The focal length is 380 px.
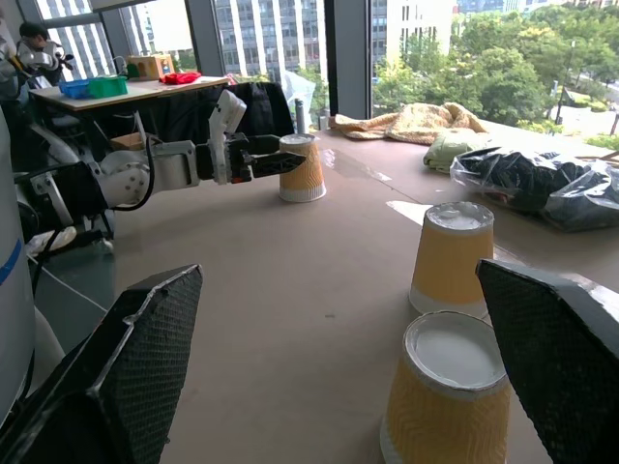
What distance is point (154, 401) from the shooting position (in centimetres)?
7.1

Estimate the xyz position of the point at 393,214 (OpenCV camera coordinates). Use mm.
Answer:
(120, -26, 505)

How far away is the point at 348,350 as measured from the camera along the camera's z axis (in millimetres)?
304

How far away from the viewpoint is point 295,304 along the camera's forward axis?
0.359 metres

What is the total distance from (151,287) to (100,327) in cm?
1.4

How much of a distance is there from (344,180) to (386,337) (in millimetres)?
353

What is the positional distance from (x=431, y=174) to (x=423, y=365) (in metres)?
0.478

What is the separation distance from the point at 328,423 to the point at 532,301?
0.206 meters

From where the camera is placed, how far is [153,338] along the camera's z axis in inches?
2.84

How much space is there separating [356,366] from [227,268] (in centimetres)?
19.4

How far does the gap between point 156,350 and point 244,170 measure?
0.444m

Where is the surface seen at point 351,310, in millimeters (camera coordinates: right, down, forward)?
(44, 70, 344)

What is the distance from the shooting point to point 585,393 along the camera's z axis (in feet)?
0.209

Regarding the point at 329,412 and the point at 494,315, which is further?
the point at 329,412

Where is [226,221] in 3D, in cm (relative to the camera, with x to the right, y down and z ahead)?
(-10.4, -1.6, 52.4)

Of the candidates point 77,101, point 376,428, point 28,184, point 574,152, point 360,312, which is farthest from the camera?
point 77,101

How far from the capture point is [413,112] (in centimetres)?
81.7

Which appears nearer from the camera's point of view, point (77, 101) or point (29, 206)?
point (29, 206)

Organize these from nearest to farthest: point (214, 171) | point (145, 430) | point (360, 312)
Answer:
point (145, 430)
point (360, 312)
point (214, 171)

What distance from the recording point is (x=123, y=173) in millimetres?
457

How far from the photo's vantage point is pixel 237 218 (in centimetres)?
52.8

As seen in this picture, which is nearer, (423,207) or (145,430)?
(145,430)

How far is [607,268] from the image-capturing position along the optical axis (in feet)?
1.217
